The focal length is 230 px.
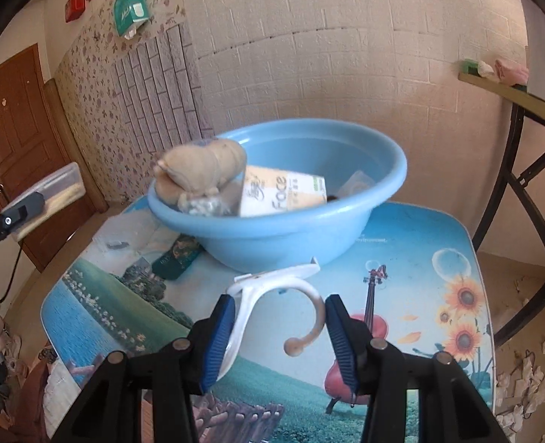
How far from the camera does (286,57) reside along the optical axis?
23.30 inches

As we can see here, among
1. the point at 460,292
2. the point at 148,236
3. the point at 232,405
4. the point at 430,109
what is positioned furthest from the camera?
the point at 430,109

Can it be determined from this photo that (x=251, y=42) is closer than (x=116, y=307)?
No

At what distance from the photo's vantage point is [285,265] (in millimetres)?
187

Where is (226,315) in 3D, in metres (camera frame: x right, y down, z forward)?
(-0.021, 0.042, 0.097)

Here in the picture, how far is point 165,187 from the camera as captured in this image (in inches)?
6.40

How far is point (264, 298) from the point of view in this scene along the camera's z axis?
19.6 cm

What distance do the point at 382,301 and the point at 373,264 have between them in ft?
0.142

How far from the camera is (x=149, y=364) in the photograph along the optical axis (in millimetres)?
63

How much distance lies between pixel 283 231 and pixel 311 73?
26.50 inches

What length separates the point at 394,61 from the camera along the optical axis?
467 mm

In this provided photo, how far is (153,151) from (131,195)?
60.4 cm

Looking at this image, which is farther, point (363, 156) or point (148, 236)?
point (148, 236)

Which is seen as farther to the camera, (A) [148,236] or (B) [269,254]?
(A) [148,236]

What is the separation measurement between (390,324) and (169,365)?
6.39 inches

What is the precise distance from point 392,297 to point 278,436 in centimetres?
14.4

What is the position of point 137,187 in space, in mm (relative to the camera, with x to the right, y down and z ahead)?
(-930, -251, 1398)

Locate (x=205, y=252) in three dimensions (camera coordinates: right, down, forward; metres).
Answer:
(-0.078, 0.035, 0.257)

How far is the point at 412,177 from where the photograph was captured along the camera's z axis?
663 millimetres

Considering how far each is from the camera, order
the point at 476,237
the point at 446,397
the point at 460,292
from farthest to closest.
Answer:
the point at 476,237 > the point at 460,292 > the point at 446,397

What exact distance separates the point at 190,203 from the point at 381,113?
655 millimetres

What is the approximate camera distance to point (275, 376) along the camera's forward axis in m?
0.138

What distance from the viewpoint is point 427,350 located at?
0.125m
